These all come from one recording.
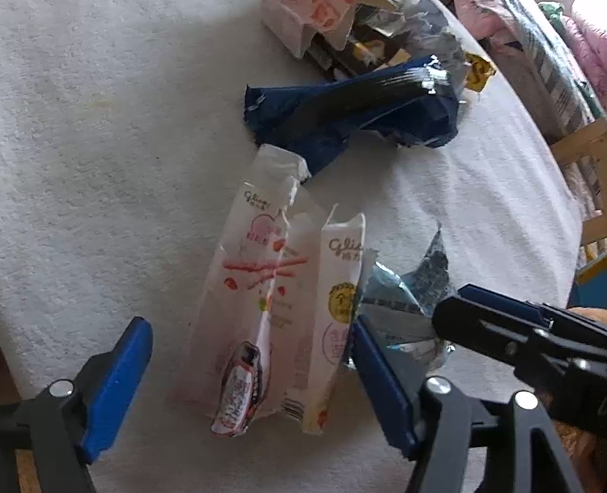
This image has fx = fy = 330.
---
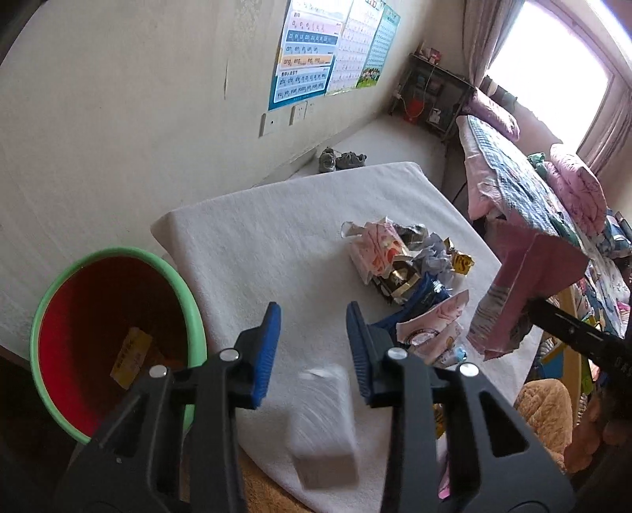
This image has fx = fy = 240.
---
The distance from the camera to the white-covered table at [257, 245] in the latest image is 31 centimetres.
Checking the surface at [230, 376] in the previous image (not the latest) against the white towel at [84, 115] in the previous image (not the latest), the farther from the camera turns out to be the white towel at [84, 115] in the previous image (not the latest).
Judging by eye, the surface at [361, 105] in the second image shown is 145 centimetres from the camera.
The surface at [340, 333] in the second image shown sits 27 centimetres from the camera.
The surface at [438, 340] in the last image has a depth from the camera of 24 centimetres.
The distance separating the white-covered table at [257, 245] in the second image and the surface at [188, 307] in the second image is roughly 13 centimetres.
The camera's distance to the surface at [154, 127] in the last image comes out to 38 centimetres.
